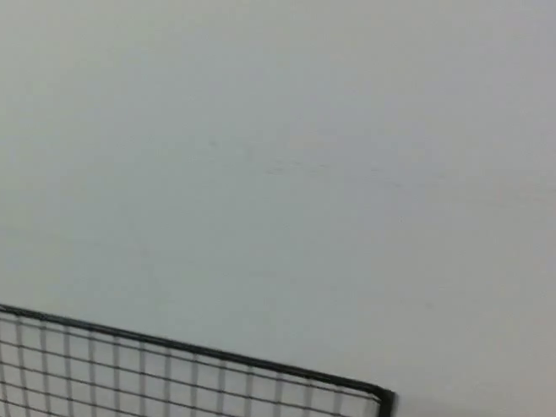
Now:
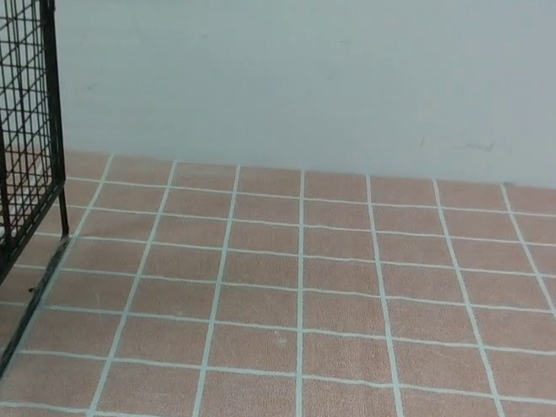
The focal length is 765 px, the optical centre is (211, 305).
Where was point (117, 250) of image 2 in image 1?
out of view
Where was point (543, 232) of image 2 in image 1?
out of view
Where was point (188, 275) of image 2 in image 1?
out of view
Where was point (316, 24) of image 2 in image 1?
out of view
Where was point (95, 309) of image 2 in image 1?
out of view
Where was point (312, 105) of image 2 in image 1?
out of view
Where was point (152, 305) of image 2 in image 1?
out of view
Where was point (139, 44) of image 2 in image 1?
out of view
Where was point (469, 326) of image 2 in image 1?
out of view
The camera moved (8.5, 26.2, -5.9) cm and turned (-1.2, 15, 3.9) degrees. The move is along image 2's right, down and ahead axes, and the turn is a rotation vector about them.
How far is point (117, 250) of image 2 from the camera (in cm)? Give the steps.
In image 1: out of view, so can't triangulate
Depth: about 51.1 cm
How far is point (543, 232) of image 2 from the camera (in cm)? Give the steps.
In image 1: out of view, so can't triangulate
Depth: about 54.1 cm
